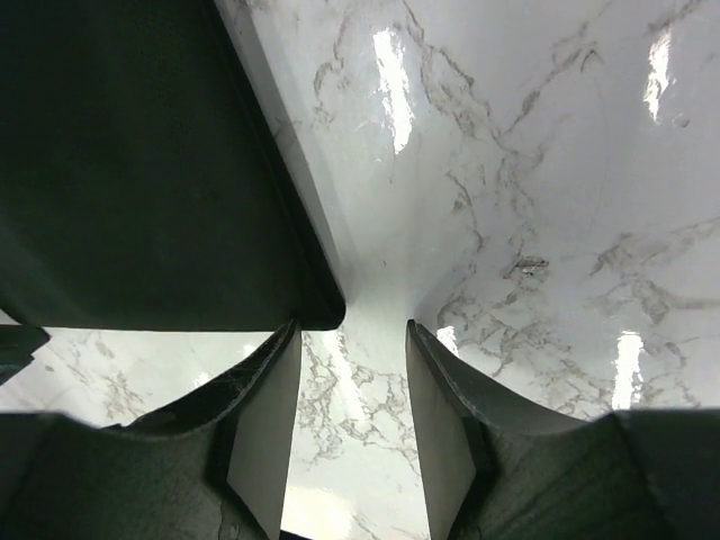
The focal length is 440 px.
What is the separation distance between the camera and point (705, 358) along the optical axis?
118mm

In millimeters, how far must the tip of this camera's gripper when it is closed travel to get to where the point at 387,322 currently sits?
15

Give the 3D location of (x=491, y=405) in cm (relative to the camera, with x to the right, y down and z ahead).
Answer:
(2.4, 2.4, 7.9)

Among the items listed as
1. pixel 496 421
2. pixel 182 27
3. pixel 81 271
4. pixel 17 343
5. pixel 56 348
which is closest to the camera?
pixel 496 421

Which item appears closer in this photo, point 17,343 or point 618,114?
point 618,114

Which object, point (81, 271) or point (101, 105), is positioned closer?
point (101, 105)

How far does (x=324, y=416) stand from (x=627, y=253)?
0.149 metres

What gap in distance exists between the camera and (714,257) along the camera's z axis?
10.3cm

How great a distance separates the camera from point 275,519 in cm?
10.4

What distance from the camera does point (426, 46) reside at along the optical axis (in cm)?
10.2

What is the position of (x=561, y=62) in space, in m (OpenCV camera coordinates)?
(0.044, -0.045, 0.093)

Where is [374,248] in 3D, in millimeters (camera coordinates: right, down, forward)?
(5, -7, 141)

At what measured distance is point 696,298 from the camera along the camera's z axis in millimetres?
110

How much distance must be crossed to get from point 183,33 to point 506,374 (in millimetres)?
142

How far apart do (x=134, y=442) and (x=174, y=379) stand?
22.5 centimetres

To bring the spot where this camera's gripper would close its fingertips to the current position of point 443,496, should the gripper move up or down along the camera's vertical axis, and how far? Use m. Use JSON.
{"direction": "down", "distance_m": 0.024}

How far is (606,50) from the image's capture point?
3.50 inches

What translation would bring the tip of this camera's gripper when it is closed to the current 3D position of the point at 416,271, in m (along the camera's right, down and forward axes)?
(0.021, -0.021, -0.010)

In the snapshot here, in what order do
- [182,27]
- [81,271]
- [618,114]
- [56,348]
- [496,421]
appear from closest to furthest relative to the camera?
[496,421] → [618,114] → [182,27] → [81,271] → [56,348]

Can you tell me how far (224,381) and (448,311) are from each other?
0.077 m

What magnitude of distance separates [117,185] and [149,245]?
2.6cm

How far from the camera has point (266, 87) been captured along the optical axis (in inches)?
4.85

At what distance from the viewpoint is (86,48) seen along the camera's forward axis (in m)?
0.132

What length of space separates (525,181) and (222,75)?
0.086 meters

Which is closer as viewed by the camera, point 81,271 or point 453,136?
point 453,136

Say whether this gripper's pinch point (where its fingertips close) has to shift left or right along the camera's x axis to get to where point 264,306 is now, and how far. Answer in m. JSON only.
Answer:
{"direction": "left", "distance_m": 0.034}

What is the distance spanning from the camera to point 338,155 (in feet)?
0.416
